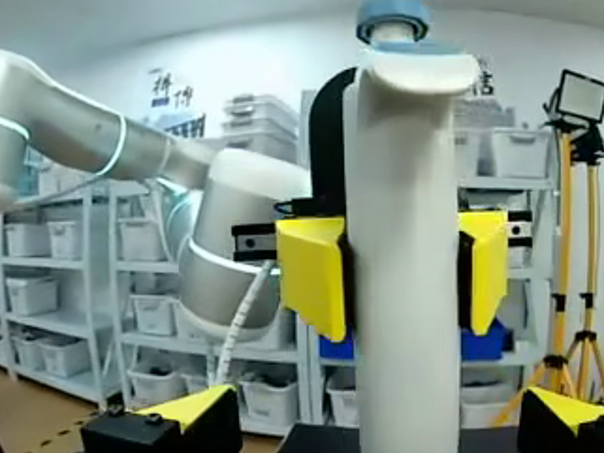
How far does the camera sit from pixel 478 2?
209.3 centimetres

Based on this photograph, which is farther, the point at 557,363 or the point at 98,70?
the point at 98,70

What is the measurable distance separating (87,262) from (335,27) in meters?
2.13

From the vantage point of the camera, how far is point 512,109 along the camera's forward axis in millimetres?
2097

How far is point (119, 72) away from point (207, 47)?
32.96 inches

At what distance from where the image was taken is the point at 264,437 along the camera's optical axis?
6.470ft

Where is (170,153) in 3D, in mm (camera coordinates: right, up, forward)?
(-229, 126, 652)

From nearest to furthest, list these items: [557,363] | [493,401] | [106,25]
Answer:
[557,363] < [493,401] < [106,25]

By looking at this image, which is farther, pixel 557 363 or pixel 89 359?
pixel 89 359

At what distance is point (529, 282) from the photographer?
1968mm

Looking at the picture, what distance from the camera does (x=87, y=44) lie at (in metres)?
2.70

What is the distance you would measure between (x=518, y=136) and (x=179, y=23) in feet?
7.85

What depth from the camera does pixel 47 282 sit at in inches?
104.07

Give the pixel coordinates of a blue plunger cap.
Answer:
(394,12)

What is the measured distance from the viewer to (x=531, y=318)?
1.94 m

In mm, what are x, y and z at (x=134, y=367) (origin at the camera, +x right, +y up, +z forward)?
(-1077, -836, 2212)

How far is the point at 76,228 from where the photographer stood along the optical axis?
223.6 centimetres

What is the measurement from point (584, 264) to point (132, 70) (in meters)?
3.49
